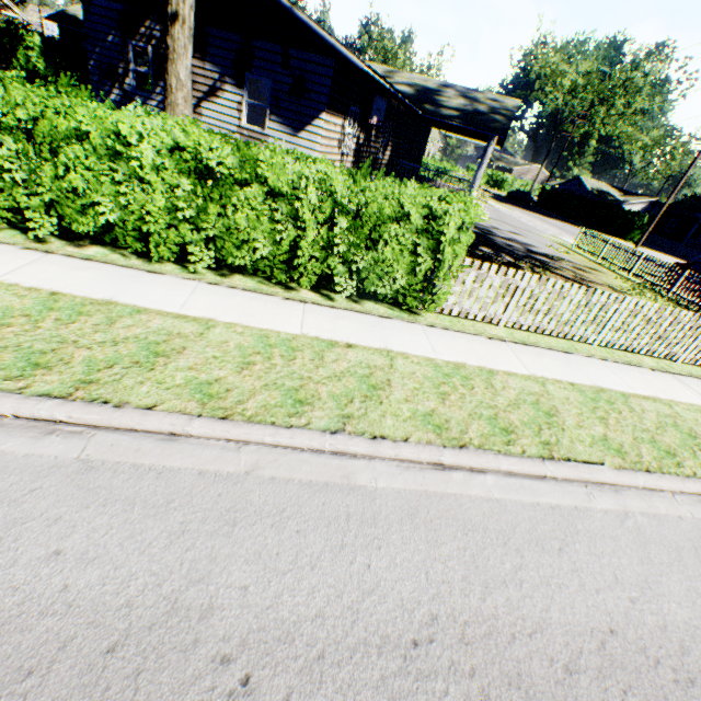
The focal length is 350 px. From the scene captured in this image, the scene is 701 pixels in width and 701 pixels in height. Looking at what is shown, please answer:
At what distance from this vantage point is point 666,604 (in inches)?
125

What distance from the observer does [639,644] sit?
2809 millimetres

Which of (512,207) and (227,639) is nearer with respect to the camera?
(227,639)

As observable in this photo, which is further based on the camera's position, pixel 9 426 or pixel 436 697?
pixel 9 426

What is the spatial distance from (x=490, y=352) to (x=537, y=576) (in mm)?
3981

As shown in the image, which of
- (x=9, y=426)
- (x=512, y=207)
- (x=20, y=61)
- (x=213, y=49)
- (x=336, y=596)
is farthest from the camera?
(x=512, y=207)

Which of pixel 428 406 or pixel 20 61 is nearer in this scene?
pixel 428 406

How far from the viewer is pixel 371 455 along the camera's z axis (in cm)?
375

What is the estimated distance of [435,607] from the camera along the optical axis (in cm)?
267

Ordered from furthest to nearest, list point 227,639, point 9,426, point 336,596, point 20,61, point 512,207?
1. point 512,207
2. point 20,61
3. point 9,426
4. point 336,596
5. point 227,639

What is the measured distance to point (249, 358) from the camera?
448 cm

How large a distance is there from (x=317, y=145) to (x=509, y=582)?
1307 cm

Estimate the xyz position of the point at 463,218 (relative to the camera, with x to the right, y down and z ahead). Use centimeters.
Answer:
(204, -237, 630)

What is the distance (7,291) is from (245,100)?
36.9ft

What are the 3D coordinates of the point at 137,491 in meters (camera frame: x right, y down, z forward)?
(-1.73, 1.14, 2.85)

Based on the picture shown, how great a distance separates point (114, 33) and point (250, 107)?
10.1 meters

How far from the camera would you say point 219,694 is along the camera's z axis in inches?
78.6

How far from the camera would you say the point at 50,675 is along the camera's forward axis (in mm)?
1901

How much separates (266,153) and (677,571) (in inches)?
295

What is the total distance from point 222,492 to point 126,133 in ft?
17.5

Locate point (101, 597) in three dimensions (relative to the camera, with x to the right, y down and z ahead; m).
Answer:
(-1.58, 1.57, 2.23)

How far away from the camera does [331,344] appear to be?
5266mm

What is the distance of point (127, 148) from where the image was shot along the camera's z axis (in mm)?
5238
